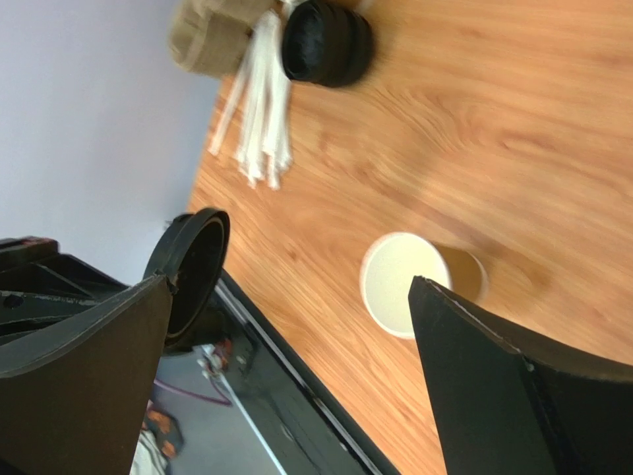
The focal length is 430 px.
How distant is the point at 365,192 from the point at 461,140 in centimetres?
12.9

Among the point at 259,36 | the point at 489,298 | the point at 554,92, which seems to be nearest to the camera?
the point at 554,92

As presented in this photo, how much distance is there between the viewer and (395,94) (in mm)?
493

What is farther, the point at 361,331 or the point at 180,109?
the point at 180,109

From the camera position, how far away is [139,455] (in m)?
0.901

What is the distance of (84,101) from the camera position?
2.327 feet

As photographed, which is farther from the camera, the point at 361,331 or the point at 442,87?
the point at 361,331

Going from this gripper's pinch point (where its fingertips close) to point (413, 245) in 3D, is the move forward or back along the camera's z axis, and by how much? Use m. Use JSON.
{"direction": "forward", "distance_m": 0.225}

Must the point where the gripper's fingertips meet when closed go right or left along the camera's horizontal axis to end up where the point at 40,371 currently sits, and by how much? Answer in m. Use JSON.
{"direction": "left", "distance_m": 0.038}

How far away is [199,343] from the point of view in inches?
27.08

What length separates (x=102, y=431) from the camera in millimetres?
95

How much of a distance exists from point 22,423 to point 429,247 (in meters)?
0.325

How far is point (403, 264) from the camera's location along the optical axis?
401 millimetres

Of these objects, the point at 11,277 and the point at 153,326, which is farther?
the point at 11,277

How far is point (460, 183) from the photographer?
433mm

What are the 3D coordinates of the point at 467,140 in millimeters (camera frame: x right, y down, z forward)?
(149, -96, 430)

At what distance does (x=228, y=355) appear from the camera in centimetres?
71.4

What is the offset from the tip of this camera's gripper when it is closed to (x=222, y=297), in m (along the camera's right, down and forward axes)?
(-0.157, 0.090, 0.597)

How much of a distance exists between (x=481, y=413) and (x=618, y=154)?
33.1 cm

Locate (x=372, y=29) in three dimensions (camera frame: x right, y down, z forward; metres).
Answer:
(0.068, -0.254, 0.522)

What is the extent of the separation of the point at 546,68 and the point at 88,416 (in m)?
0.425

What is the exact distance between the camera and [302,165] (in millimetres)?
608

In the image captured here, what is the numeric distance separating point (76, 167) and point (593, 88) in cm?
77.5

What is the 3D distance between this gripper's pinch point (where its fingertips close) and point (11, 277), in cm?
19.2

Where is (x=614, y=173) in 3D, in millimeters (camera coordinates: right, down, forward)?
(230, -49, 341)

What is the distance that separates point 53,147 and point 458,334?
2.646 feet

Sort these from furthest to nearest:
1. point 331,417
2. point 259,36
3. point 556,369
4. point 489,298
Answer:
point 259,36 → point 331,417 → point 489,298 → point 556,369
